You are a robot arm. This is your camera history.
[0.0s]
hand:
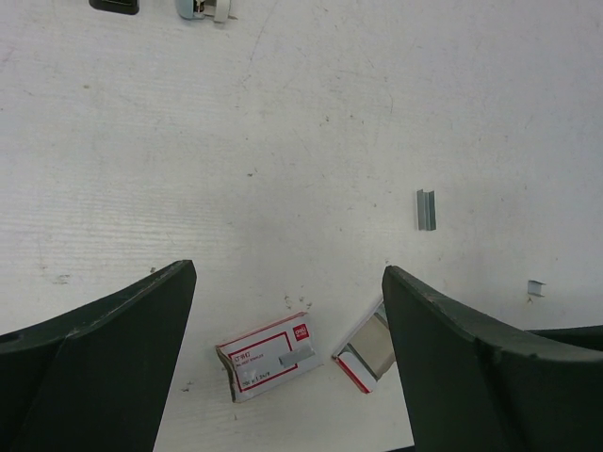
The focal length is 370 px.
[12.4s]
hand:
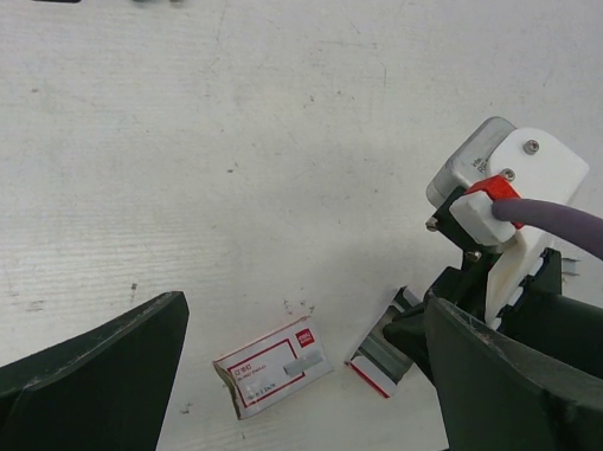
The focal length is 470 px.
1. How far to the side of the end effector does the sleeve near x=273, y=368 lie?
2.5 cm to the left
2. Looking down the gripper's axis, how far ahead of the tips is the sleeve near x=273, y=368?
Around 4.6 cm
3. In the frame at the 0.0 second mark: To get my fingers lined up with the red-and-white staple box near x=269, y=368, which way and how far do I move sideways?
1.6 cm to the left
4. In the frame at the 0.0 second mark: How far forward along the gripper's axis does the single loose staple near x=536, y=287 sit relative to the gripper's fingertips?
Around 10.7 cm
